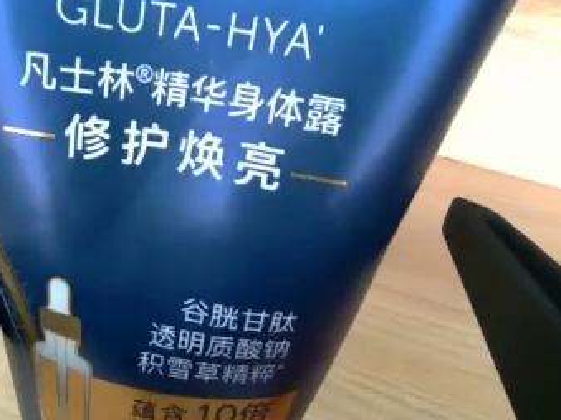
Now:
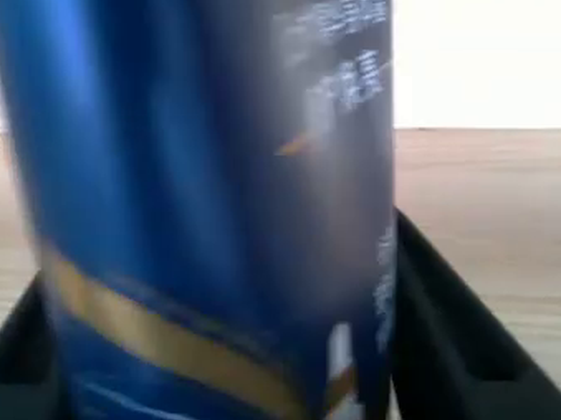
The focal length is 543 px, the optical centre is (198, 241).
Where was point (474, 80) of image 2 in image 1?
[505, 128]
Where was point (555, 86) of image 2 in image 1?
out of view
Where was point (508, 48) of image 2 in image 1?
[543, 108]
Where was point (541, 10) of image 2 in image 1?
out of view
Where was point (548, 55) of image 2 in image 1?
out of view
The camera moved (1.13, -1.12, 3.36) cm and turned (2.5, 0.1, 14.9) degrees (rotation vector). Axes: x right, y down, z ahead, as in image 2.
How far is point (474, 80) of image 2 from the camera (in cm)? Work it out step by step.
Same point in image 1: (505, 128)
Lens distortion: small
Corrected for the turn = (505, 128) rotated by (-2.5, -0.1, -14.9) degrees = (465, 79)
Shift in x = 465 - 474 = -9 px, too small to triangulate
Estimated depth ≈ 31.4 cm
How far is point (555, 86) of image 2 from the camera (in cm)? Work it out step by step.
Same point in image 1: out of view, so can't triangulate
Estimated depth ≈ 30.6 cm
